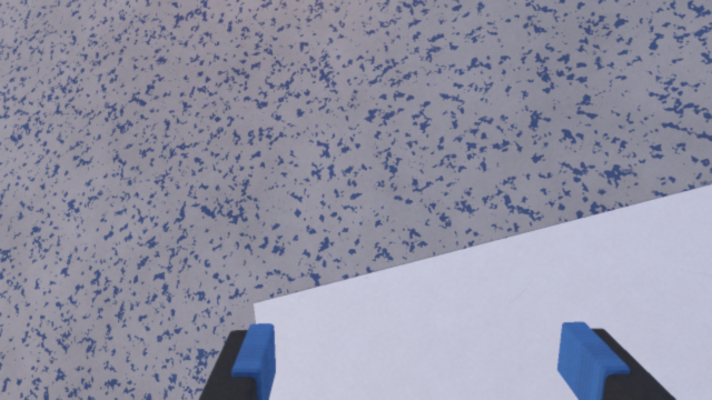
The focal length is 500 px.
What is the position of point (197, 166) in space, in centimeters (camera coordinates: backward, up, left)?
(-31.4, 2.1, 10.0)

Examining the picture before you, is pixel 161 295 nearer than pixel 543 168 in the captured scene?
No

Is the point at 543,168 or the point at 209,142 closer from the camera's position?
the point at 543,168

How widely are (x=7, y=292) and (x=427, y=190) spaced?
0.286 meters

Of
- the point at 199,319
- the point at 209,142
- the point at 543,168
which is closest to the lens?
the point at 543,168

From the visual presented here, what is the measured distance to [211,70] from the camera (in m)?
0.333

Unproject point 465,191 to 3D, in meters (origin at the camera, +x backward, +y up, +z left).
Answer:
(-0.259, 0.004, -0.057)

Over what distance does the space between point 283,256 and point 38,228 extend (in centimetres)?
18.5

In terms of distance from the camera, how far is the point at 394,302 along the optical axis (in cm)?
25.3

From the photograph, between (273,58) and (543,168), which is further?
(273,58)

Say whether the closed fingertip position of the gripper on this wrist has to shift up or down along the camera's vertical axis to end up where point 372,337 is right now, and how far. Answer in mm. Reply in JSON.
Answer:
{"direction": "down", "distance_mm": 32}

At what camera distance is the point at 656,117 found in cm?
24.2

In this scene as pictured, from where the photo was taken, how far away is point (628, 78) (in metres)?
0.251

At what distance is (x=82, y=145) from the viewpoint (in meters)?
0.348

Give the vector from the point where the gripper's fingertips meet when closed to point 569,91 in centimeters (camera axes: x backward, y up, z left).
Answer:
(-13.3, 9.4, -9.5)

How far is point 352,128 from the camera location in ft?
0.950

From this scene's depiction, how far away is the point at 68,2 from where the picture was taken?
396 millimetres

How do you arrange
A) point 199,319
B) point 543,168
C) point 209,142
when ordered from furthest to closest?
point 209,142
point 199,319
point 543,168

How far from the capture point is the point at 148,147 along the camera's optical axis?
33.0 centimetres

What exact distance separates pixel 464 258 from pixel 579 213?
0.192ft

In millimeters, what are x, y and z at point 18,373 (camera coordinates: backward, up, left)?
(-309, -108, 210)

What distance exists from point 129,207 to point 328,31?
17.0cm

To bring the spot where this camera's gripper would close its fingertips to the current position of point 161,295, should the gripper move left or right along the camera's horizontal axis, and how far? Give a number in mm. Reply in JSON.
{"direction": "left", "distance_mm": 131}

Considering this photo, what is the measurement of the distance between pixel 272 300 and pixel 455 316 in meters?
0.099

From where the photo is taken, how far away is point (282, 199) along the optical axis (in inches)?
11.40

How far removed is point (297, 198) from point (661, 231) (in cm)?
18.4

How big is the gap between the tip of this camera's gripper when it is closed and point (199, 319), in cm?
19.2
